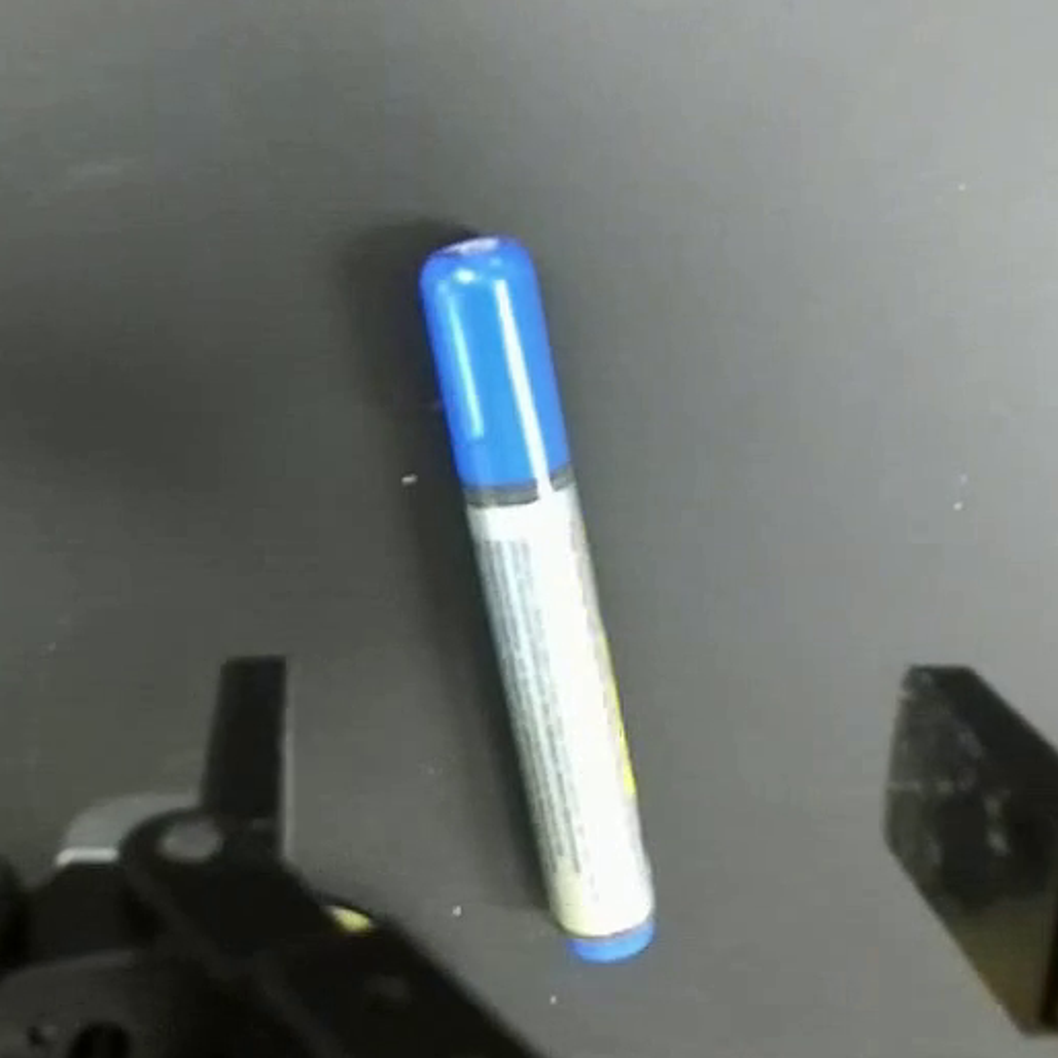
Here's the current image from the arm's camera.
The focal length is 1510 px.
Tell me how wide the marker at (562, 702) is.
0.8 inches
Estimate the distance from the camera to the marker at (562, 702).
10.1 inches
